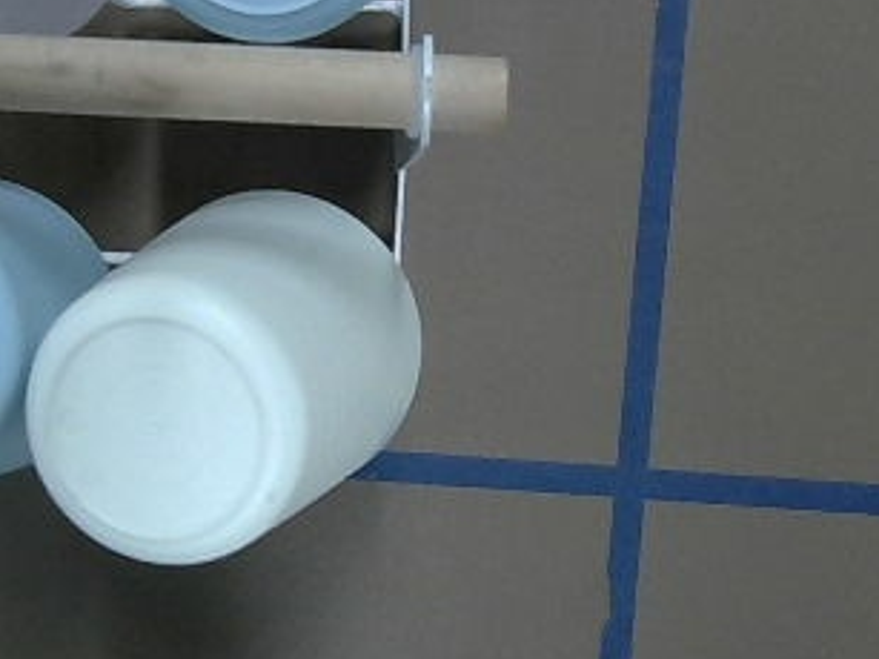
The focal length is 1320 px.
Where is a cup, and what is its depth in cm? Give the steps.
Position in the image: (239, 368)
Opposite edges: (138, 253), (308, 502)
Apparent size = √((308 − 138)² + (502 − 253)²) = 301 px
Actual size ≈ 5.9 cm
Distance = focal length × actual size / apparent size = 1320 × 5.9 / 301 = 25.9 cm
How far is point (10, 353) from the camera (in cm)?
25.5
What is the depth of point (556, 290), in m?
0.413
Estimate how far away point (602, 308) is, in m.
0.414
